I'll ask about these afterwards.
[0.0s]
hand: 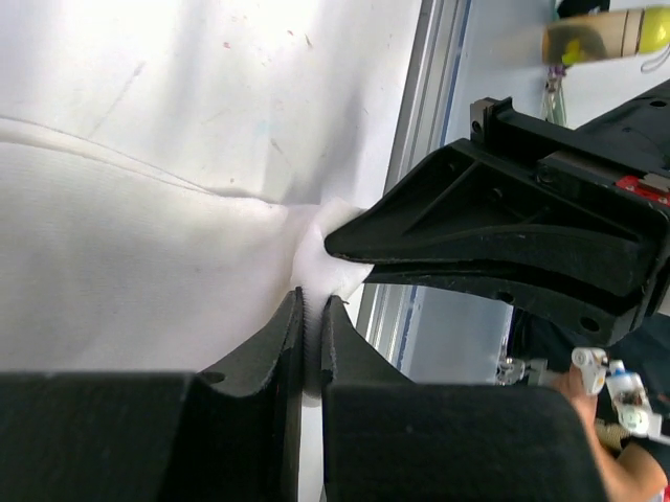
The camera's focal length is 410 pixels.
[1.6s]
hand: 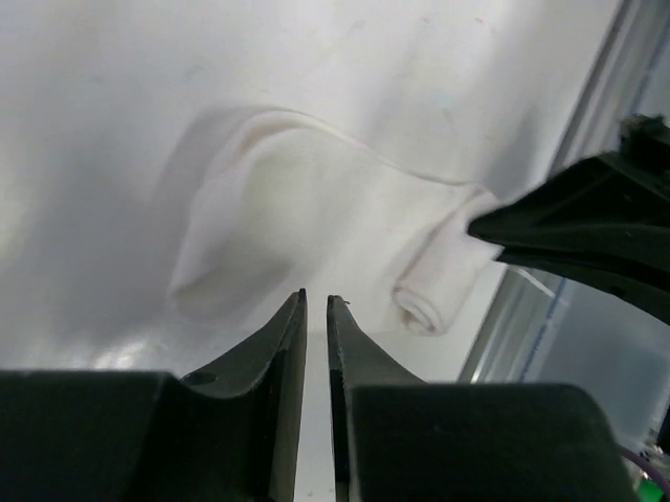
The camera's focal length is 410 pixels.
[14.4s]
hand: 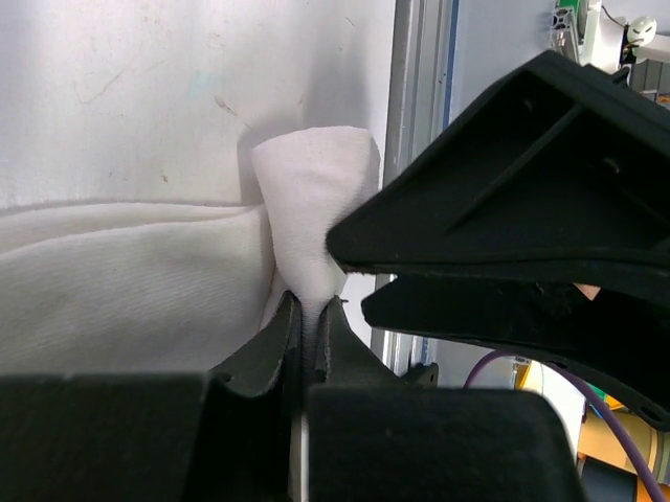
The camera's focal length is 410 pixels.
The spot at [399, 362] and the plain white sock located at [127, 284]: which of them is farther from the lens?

The spot at [399, 362]

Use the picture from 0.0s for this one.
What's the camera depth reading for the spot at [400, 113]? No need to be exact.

309 millimeters

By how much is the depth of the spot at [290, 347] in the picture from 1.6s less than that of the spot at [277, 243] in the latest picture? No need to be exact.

37 millimeters

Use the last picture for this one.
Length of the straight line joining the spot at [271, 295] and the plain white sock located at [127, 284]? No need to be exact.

58 millimeters

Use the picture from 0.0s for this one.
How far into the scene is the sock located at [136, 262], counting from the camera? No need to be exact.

150 millimeters

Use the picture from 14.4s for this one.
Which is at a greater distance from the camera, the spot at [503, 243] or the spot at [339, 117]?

The spot at [339, 117]

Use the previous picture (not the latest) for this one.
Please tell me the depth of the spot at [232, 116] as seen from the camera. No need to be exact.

158 millimeters

